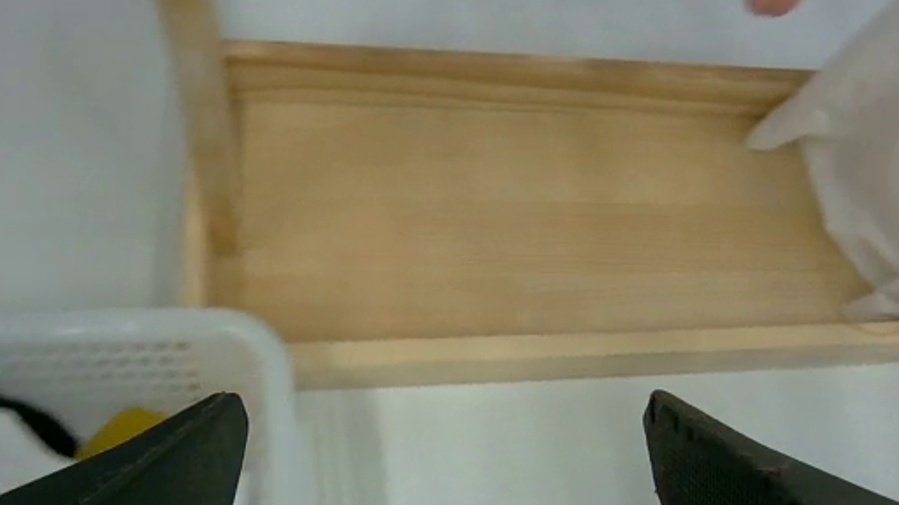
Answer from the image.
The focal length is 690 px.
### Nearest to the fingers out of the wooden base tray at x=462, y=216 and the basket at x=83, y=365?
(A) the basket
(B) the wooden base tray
A

